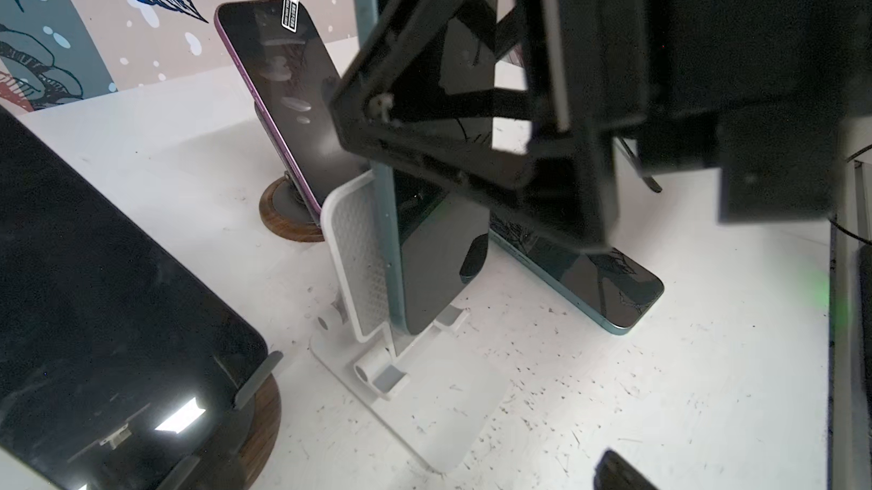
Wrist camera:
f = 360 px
Compared with the jaws, the white folding phone stand located at (x=358, y=247) is further to the left in the image.
The displacement taking the white folding phone stand located at (x=358, y=247) to the teal-edged phone located at (x=434, y=280), expressed in the camera's left/right, up/down and forward/back, is 1.2 in right, 0.5 in down and 0.5 in forward.
